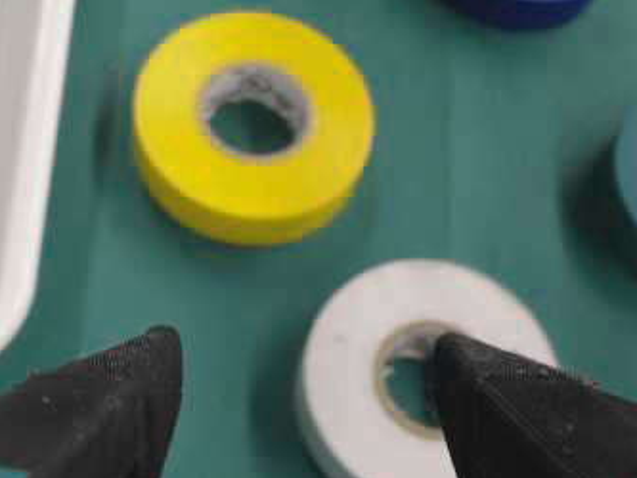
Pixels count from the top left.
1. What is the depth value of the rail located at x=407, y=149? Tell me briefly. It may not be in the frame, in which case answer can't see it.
can't see it
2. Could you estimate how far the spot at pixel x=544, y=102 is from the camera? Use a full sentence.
Looking through the camera, the spot at pixel x=544, y=102 is about 0.386 metres away.
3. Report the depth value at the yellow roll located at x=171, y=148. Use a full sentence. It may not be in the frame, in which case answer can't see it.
Along the camera's viewing axis, the yellow roll located at x=171, y=148 is 0.335 metres out.
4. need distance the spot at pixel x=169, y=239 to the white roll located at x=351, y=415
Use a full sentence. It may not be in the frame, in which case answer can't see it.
Between the spot at pixel x=169, y=239 and the white roll located at x=351, y=415, the distance is 0.074 metres.
